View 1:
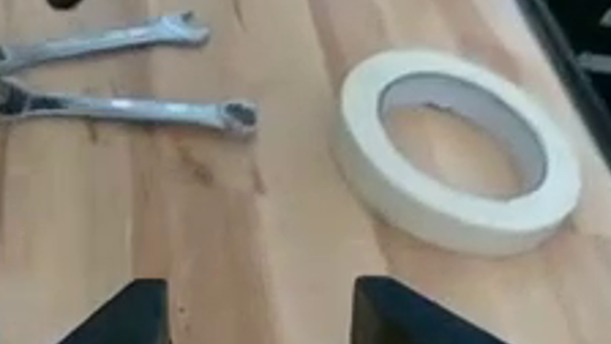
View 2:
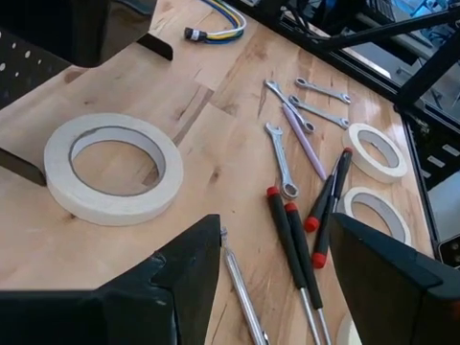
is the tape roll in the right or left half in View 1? right
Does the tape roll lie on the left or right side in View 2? left
